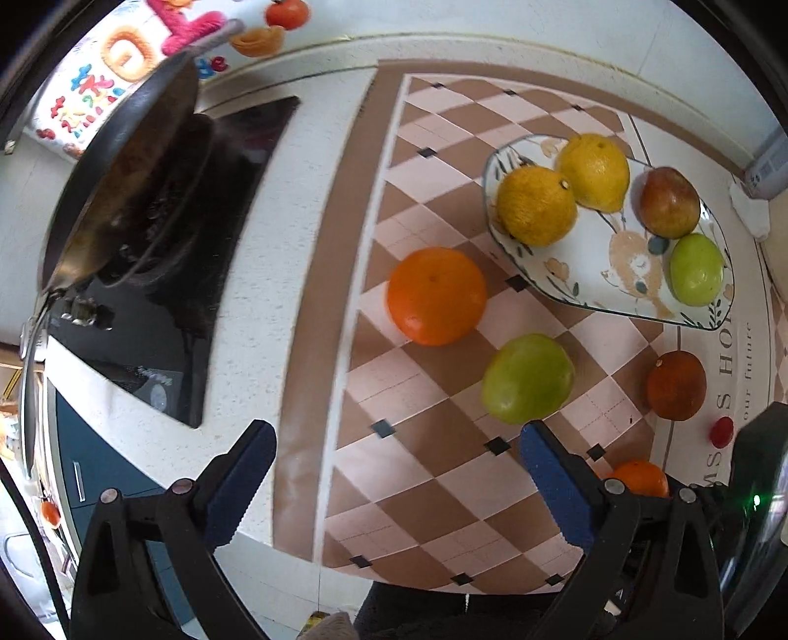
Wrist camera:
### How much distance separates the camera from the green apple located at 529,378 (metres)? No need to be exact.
0.15 m.

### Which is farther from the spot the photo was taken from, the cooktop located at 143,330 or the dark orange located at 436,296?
The cooktop.

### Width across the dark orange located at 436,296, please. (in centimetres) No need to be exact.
6 cm.

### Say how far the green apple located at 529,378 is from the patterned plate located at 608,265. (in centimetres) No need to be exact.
13 cm.

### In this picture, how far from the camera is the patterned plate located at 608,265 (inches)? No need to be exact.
7 in.

